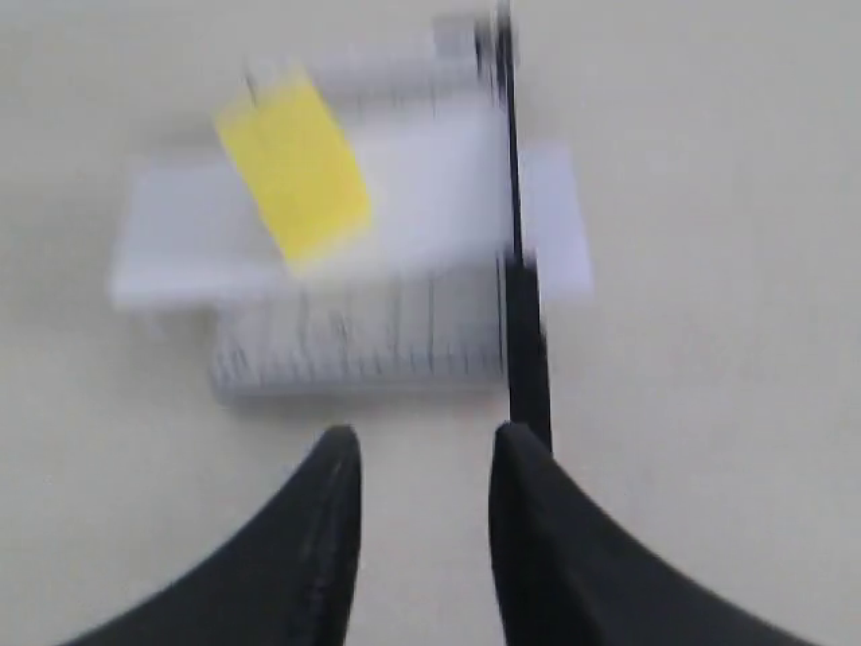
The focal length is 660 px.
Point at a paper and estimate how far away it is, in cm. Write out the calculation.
Location: (285, 141)
Endpoints: (254, 194), (348, 144)
Size in the image = sqrt((348 - 254)^2 + (194 - 144)^2) = 106 px
Real size ≈ 6.1 cm
Distance = focal length * real size / size in the image = 660 * 6.1 / 106 = 38.0 cm
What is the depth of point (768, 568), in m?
0.335
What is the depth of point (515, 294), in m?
0.385
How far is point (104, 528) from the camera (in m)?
0.406
